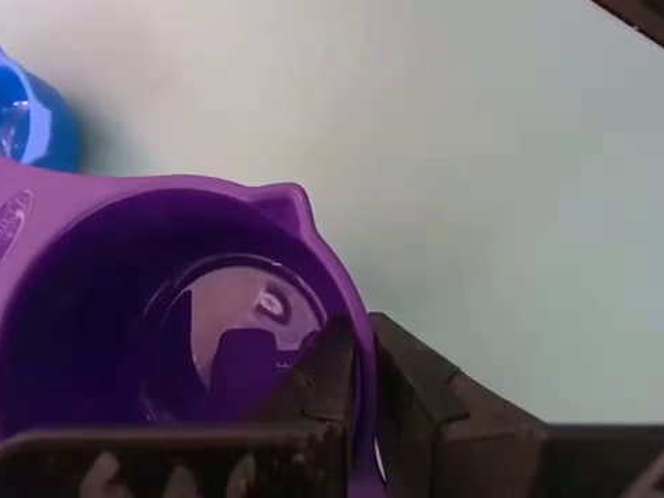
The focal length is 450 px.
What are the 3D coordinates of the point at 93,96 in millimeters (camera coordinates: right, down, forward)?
(-100, -64, 183)

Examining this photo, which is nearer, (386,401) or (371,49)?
(386,401)

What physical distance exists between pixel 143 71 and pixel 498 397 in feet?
0.588

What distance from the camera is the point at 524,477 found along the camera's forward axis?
3.8cm

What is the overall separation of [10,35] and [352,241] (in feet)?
0.572

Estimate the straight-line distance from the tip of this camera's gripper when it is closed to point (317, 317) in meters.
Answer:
0.016

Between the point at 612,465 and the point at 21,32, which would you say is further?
the point at 21,32

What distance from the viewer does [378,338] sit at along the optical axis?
0.088 m

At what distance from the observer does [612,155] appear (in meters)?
0.155

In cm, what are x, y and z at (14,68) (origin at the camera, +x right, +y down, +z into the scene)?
(-11.6, -6.6, 15.9)

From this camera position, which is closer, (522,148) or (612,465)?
(612,465)

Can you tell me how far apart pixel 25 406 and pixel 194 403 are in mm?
41

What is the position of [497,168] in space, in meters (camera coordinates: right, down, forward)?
(0.058, -0.029, 0.160)

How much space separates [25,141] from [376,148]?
0.147 meters

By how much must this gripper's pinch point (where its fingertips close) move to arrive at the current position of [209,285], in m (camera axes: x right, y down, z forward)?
(-0.041, -0.010, 0.014)

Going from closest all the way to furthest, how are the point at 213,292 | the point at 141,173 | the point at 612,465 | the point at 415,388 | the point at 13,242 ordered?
the point at 612,465
the point at 415,388
the point at 13,242
the point at 213,292
the point at 141,173

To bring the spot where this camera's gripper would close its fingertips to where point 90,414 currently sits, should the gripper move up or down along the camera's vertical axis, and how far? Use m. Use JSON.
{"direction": "down", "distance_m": 0.021}

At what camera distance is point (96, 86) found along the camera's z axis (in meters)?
0.183

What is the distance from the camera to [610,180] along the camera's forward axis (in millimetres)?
155

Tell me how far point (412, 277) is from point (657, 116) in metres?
0.098

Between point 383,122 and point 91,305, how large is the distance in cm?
11.4

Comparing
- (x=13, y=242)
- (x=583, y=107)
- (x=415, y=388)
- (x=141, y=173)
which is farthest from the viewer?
(x=141, y=173)

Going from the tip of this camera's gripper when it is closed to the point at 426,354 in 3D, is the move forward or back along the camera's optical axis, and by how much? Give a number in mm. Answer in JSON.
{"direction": "back", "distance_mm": 30}

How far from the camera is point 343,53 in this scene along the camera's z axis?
0.550ft

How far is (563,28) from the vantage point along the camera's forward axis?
0.157m

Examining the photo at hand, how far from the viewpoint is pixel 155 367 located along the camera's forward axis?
123 mm

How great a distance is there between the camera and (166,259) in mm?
117
